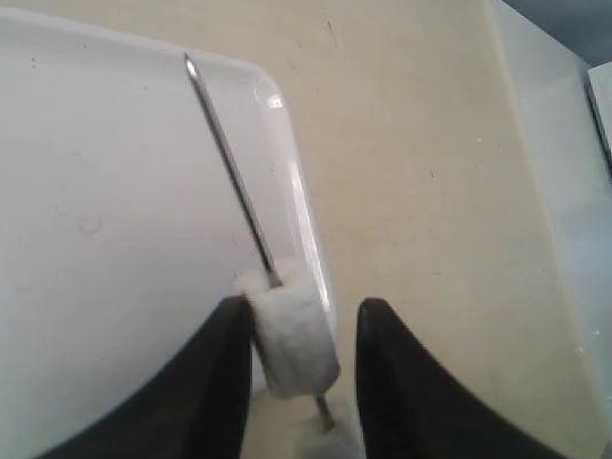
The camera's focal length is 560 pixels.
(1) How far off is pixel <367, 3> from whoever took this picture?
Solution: I'd say 21.4 inches.
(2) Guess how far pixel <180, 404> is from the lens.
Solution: Roughly 3.1 inches from the viewpoint.
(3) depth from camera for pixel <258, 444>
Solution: That's 12.0 inches.
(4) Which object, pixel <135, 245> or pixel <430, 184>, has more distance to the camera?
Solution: Pixel <430, 184>.
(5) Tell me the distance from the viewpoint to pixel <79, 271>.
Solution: 9.6 inches.
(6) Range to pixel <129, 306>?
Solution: 10.2 inches, roughly.
